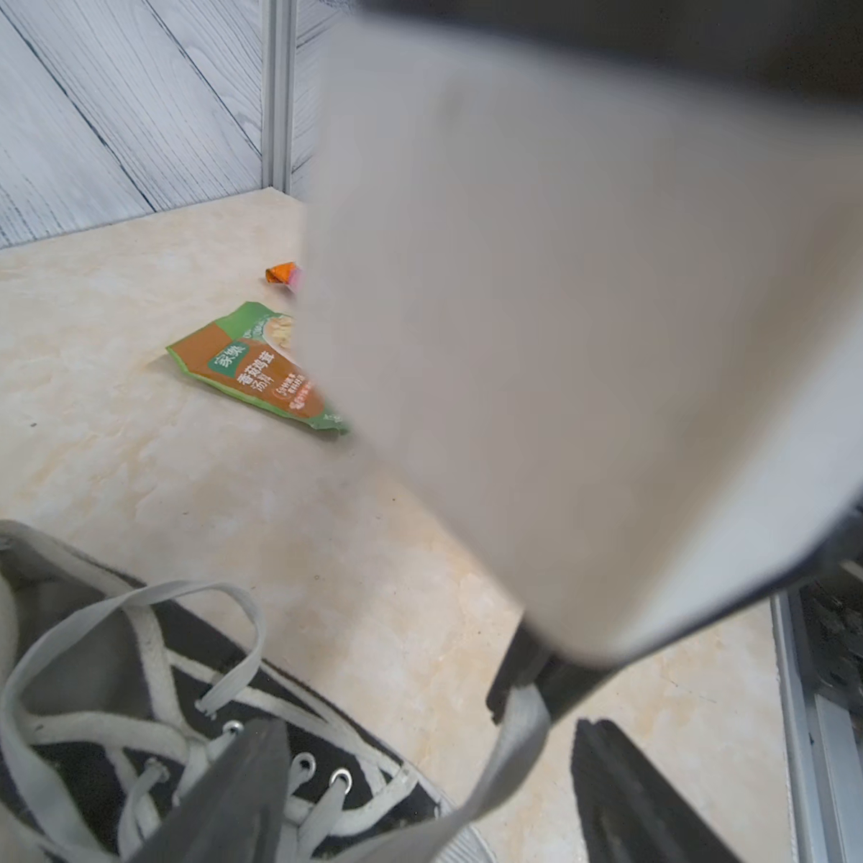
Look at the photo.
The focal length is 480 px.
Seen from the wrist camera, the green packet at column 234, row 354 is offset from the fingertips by 14.0 centimeters left.
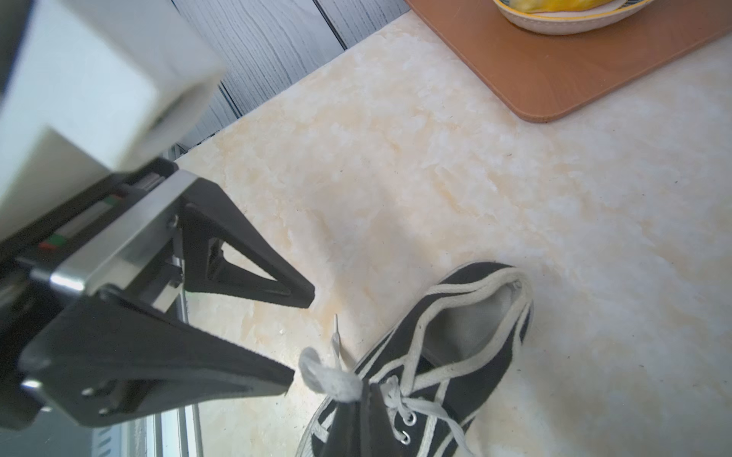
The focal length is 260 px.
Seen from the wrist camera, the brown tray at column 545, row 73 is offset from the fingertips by 20.8 centimeters right.
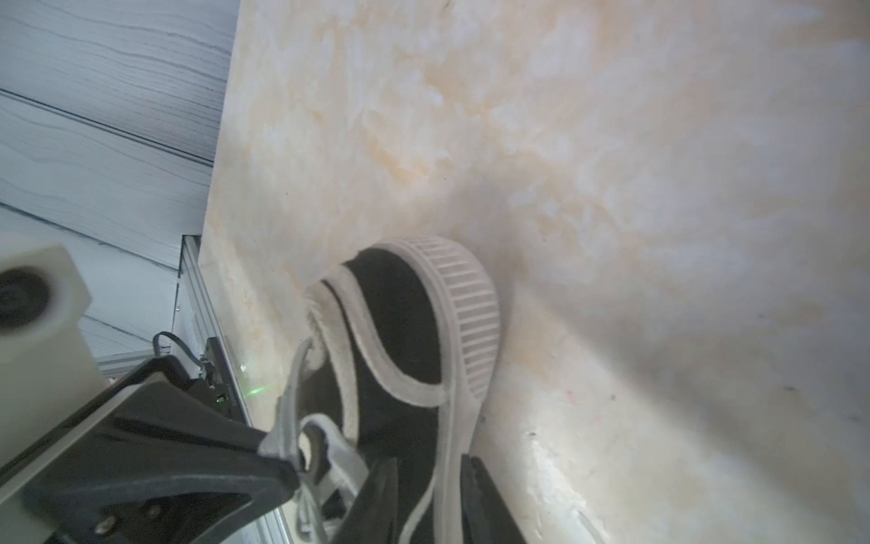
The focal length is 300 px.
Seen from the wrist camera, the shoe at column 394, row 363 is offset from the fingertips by 1.3 centimeters left.
